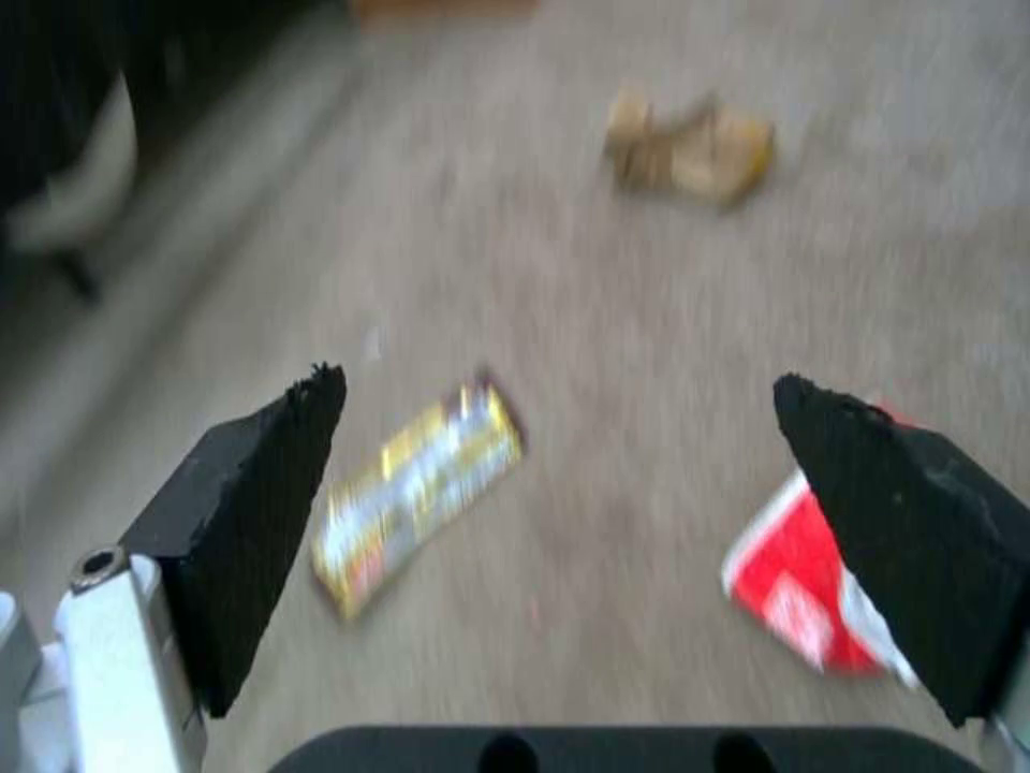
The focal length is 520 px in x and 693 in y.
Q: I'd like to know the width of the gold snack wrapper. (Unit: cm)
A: 7.6
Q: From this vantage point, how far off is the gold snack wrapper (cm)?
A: 47.3
